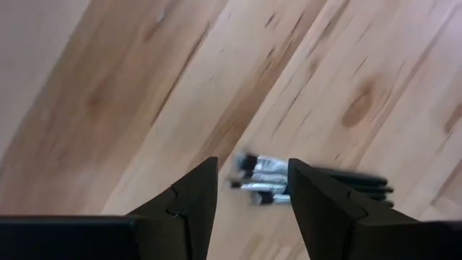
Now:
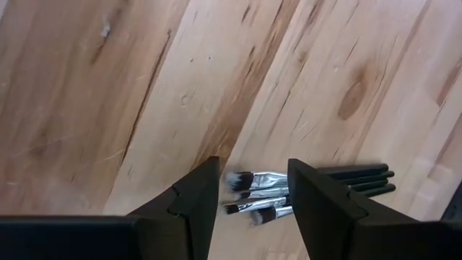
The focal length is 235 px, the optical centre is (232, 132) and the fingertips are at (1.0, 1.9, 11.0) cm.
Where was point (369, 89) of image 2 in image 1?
[374, 104]
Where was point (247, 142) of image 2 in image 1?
[257, 129]
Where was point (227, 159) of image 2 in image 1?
[237, 140]
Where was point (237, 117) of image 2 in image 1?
[251, 105]
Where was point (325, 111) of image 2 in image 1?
[330, 115]
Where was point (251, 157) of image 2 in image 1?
[259, 142]
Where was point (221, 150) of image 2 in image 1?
[233, 131]
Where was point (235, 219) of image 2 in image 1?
[238, 196]
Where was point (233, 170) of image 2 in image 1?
[242, 149]
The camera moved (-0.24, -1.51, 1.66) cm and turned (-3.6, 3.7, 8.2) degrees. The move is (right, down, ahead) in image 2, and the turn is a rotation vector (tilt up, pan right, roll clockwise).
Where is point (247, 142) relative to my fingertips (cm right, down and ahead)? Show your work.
Match in image 1: (257, 129)
Lens distortion: small
Corrected for the turn = (257, 129) rotated by (3.6, -3.7, -8.2) degrees = (240, 112)
Shift in y = 112 - 142 = -30 px
Pixels from centre = 112 - 132 = -20 px
Depth = (focal length · move down - pixels from centre · move ahead) / shift = (235 · (-1.51) - (-20) · 1.66) / (-30) = (-354.85 - (-33.2)) / (-30) = -321.65 / (-30) = 10.7 cm
Right of the camera = (x - centre x) · depth / focal length = (247 - 232) · 10.7 / 235 = 0.7 cm
Down from the camera = (y - centre y) · depth / focal length = (142 - 132) · 10.7 / 235 = 0.5 cm
From the fingertips = (right, down, depth) - fingertips = (0.7, 0.5, 10.7) - (1.0, 1.9, 11.0) = (-0.3, -1.4, -0.3) cm
Between the fingers? maybe
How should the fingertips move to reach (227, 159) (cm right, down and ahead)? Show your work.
Match in image 1: (237, 140)
Lens distortion: small
Corrected for the turn = (237, 140) rotated by (3.6, -3.7, -8.2) degrees = (222, 126)
Shift in y = 126 - 159 = -33 px
Pixels from centre = 126 - 132 = -6 px
Depth = (focal length · move down - pixels from centre · move ahead) / shift = (235 · (-1.51) - (-6) · 1.66) / (-33) = (-354.85 - (-9.96)) / (-33) = -344.89 / (-33) = 10.5 cm
Right of the camera = (x - centre x) · depth / focal length = (227 - 232) · 10.5 / 235 = -0.2 cm
Down from the camera = (y - centre y) · depth / focal length = (159 - 132) · 10.5 / 235 = 1.2 cm
From the fingertips = (right, down, depth) - fingertips = (-0.2, 1.2, 10.5) - (1.0, 1.9, 11.0) = (-1.2, -0.7, -0.5) cm
Between the fingers? yes
